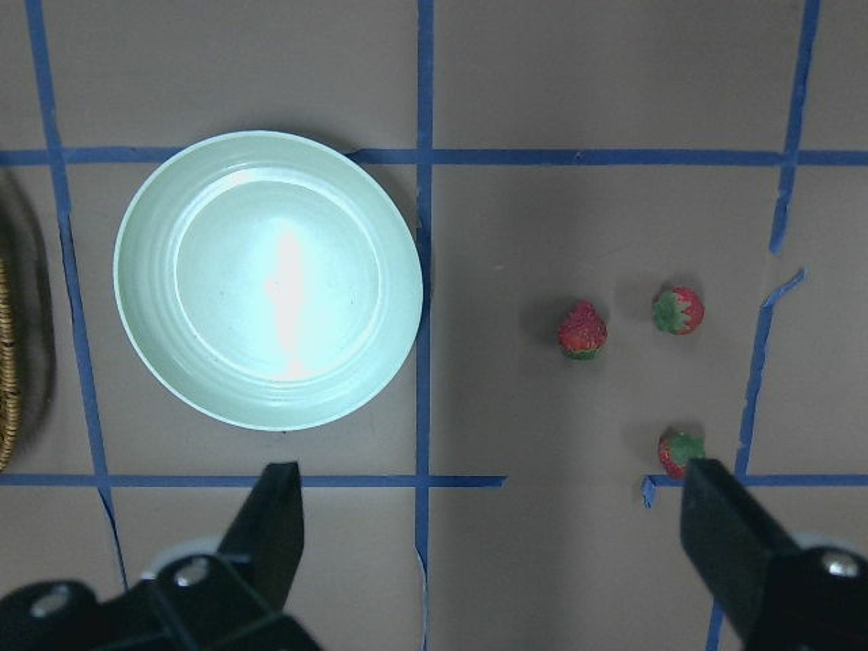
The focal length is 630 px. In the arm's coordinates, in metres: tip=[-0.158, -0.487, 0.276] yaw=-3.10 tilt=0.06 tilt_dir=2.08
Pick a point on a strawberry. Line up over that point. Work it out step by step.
Strawberry: pixel (583, 332)
Where the gripper would land: (458, 272)
Error right in the image ≈ 0.081 m
Error up in the image ≈ -0.037 m
Image right, in the arm's axes = (cos(yaw), sin(yaw)) = (cos(-3.10), sin(-3.10)) = (-0.999, -0.042)
Image up, in the arm's axes = (-sin(yaw), cos(yaw)) = (0.042, -0.999)
Move = error right × image right + error up × image up = 0.081 × (-0.999, -0.042) + (-0.037) × (0.042, -0.999) = (-0.082, 0.034) m
Target = tip + move = (-0.158, -0.487) + (-0.082, 0.034) = (-0.240, -0.453) m
Length of the move = √((-0.082)² + 0.034²) = 0.089 m
Lined up to begin with (within 0.02 m)? 0.089 ≥ 0.02, so no
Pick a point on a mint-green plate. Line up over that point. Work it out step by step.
Mint-green plate: pixel (269, 277)
Where the gripper would land: (458, 272)
Error right in the image ≈ -0.127 m
Error up in the image ≈ 0.000 m
Image right, in the arm's axes = (cos(yaw), sin(yaw)) = (cos(-3.10), sin(-3.10)) = (-0.999, -0.042)
Image up, in the arm's axes = (-sin(yaw), cos(yaw)) = (0.042, -0.999)
Move = error right × image right + error up × image up = -0.127 × (-0.999, -0.042) + 0.000 × (0.042, -0.999) = (0.127, 0.005) m
Target = tip + move = (-0.158, -0.487) + (0.127, 0.005) = (-0.031, -0.482) m
Length of the move = √(0.127² + 0.005²) = 0.127 m
Lined up to begin with (within 0.02 m)? 0.127 ≥ 0.02, so no
